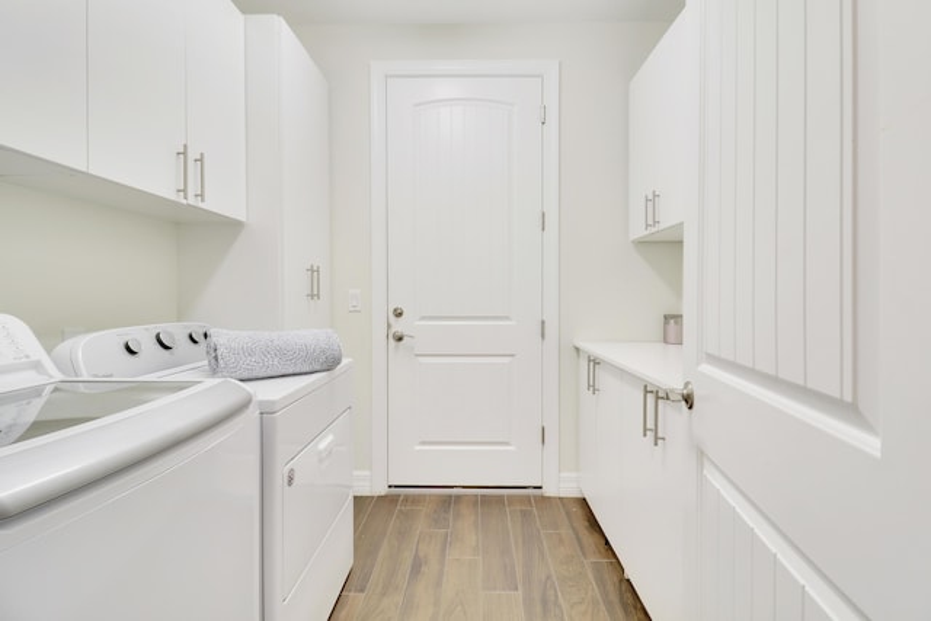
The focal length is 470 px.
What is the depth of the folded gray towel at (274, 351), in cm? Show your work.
Edge pixels: (206, 355), (343, 355)
Physical size ≈ 37.1 cm
Apparent size = 343 - 206 = 137 px
Distance from the camera = focal length * physical size / apparent size = 470 * 37.1 / 137 = 127.3 cm
